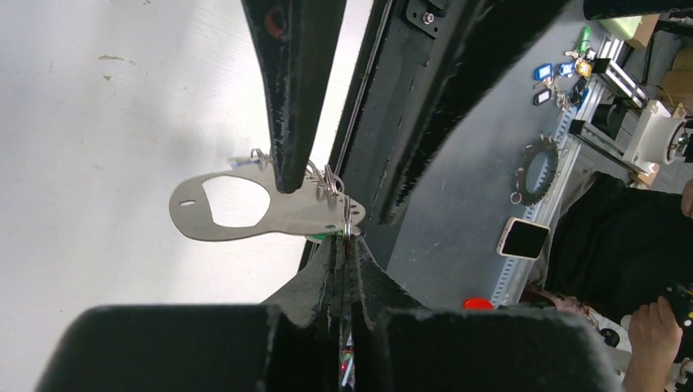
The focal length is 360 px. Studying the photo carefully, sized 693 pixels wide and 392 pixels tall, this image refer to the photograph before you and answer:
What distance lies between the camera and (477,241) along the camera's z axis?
2.165 ft

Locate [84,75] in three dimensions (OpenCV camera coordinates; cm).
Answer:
(-21.9, -10.2, 28.8)

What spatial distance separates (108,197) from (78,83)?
0.325ft

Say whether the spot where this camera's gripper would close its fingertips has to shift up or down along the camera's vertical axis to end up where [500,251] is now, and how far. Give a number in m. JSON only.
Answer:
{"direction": "down", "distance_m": 0.084}

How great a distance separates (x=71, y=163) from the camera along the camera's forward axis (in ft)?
0.985

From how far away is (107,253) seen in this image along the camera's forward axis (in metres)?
0.335

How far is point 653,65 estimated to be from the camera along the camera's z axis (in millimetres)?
2555

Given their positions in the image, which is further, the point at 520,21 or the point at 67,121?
the point at 67,121

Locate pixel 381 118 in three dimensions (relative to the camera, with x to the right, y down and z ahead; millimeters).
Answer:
(39, -106, 461)

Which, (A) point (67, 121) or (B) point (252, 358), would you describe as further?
(A) point (67, 121)

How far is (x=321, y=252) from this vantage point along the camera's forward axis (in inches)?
4.72

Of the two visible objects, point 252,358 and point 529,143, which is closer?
point 252,358

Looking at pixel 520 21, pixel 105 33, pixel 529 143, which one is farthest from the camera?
pixel 529 143

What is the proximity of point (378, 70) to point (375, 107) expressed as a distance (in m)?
0.044

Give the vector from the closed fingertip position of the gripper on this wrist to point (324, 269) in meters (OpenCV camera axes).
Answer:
(-0.006, 0.002, -0.048)

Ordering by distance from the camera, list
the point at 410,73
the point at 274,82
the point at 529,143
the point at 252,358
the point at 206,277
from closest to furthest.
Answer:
1. the point at 252,358
2. the point at 274,82
3. the point at 206,277
4. the point at 410,73
5. the point at 529,143

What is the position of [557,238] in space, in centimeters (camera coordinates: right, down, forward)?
(57.0, 10.9, 97.1)

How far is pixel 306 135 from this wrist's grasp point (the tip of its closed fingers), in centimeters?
5.8

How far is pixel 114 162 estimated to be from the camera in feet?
1.037

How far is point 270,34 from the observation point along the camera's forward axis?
0.076 meters

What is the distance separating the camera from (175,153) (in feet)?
1.118

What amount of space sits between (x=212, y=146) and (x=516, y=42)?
33.9 cm

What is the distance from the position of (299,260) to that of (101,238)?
8.45 inches

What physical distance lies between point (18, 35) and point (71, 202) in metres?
0.133

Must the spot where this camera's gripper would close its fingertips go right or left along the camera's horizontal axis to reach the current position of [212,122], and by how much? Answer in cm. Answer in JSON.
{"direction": "left", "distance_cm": 13.6}

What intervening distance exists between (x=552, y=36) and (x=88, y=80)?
0.670m

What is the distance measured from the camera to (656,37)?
2.441 metres
